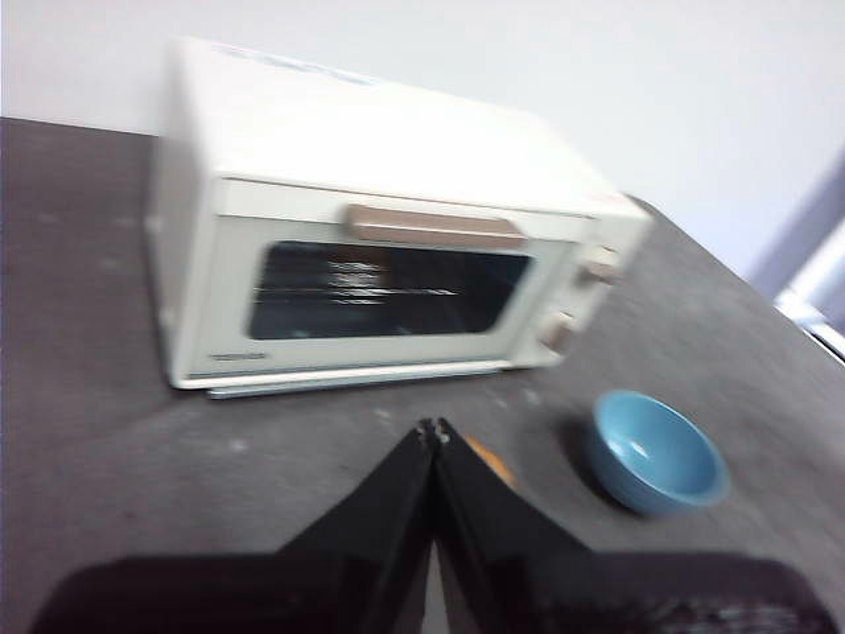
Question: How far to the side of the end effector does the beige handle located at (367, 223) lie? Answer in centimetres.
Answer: From here, 4.0 centimetres to the left.

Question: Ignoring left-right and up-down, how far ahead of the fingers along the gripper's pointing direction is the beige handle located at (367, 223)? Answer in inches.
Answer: About 10.0 inches.

